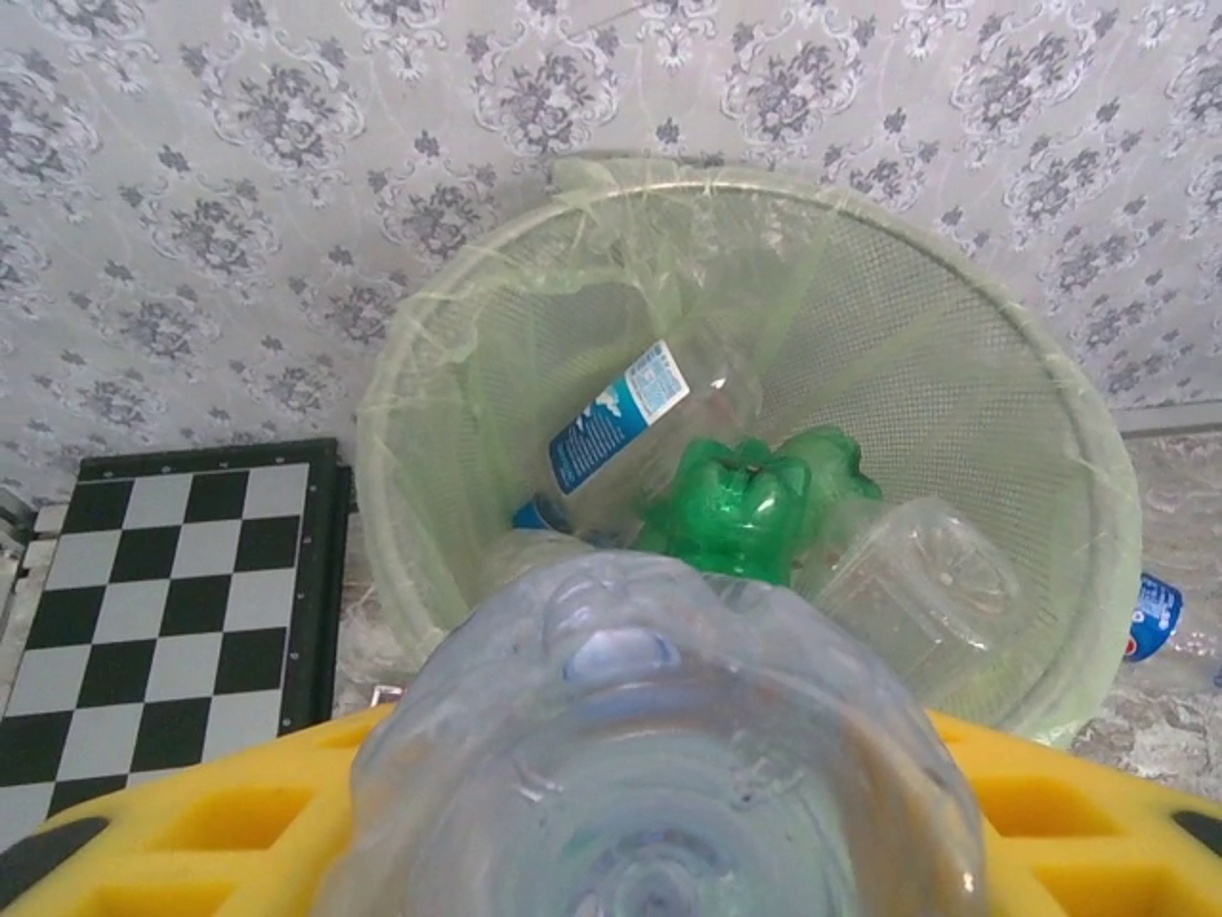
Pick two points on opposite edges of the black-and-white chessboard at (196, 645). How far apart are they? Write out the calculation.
Actual span ≈ 18.5 cm
Edge pixels: (25, 645), (333, 645)
Span in the image = 333 - 25 = 308 px
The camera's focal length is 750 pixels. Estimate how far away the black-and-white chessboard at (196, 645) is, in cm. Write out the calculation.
Distance = focal length × actual span / span in the image = 750 × 18.5 / 308 = 45.0 cm
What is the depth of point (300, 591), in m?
0.481
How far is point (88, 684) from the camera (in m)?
0.447
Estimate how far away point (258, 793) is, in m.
0.070
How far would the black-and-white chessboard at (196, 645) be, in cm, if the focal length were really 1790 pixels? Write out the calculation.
Distance = focal length × actual span / span in the image = 1790 × 18.5 / 308 = 107.5 cm
